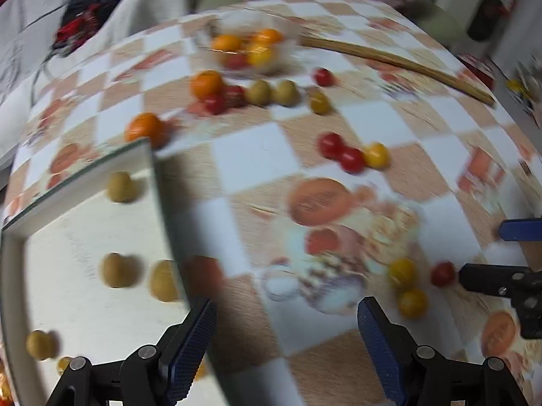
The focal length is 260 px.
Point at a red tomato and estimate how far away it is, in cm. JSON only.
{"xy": [331, 143], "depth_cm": 19.7}
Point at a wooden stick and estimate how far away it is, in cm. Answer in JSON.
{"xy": [361, 51], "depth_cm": 27.6}
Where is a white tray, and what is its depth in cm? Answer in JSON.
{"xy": [70, 288], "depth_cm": 15.9}
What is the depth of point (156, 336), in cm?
15.3
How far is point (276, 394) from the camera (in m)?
0.147
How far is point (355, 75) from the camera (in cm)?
26.4
